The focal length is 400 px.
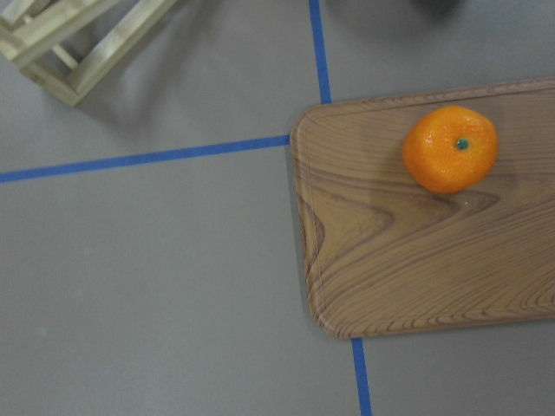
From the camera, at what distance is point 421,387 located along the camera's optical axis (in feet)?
1.197

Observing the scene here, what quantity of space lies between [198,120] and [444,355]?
322mm

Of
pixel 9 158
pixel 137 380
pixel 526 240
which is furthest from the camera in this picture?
pixel 9 158

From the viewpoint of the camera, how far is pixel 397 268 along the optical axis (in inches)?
14.31

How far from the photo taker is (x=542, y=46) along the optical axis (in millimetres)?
384

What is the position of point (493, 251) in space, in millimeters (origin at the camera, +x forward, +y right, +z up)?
(359, 192, -37)

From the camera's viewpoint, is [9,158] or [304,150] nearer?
[304,150]

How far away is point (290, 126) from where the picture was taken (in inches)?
15.52

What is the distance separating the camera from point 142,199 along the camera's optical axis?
1.303 feet

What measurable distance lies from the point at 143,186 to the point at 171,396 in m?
0.202

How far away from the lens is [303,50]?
0.400 metres

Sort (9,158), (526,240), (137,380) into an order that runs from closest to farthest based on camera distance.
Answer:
(526,240)
(137,380)
(9,158)

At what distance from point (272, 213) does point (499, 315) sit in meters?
0.221

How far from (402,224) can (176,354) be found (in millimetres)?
244

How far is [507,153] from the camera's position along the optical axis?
367 millimetres

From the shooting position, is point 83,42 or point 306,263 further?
point 83,42

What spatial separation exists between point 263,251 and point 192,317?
3.63 inches

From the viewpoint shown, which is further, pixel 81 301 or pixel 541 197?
pixel 81 301

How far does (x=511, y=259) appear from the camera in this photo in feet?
1.172

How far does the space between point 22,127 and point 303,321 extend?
344mm

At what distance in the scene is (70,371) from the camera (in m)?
0.388

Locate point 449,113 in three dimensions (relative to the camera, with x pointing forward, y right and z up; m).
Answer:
(0.324, 0.138, 0.078)

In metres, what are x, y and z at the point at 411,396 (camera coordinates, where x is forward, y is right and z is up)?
(0.365, 0.121, -0.169)
